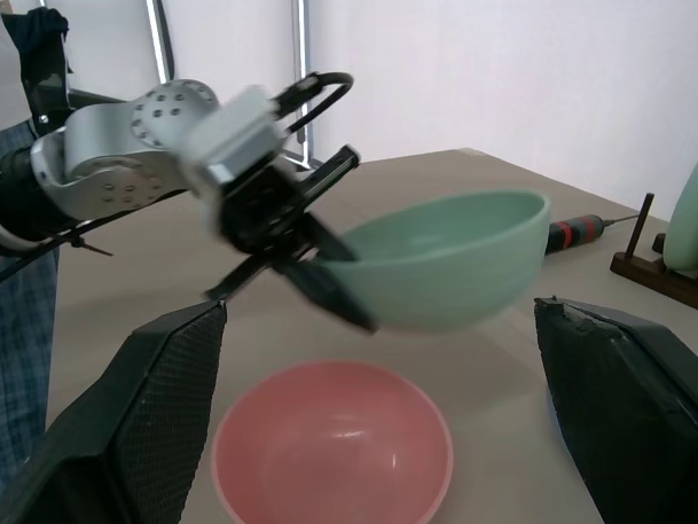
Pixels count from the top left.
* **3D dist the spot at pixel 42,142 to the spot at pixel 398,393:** 27 cm
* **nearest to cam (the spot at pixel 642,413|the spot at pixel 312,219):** the spot at pixel 642,413
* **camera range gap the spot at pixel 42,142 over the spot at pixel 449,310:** 4 cm
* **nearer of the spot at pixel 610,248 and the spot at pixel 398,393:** the spot at pixel 398,393
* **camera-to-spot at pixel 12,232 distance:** 29 cm
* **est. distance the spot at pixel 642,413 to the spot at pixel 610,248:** 58 cm
